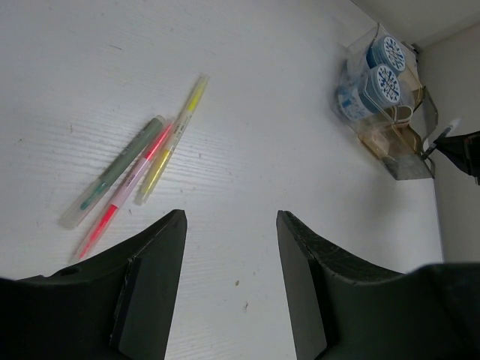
What's the remaining forward stroke to the yellow pen at <160, 163> (cm)? approx. 10.3 centimetres
fingertips to the pink pen at <140, 166>, forward component along the gripper's axis only (cm)? approx. 9.2 centimetres
Q: how far are the fingertips from the grey-green pen at <85, 202> (cm)? approx. 13.9 centimetres
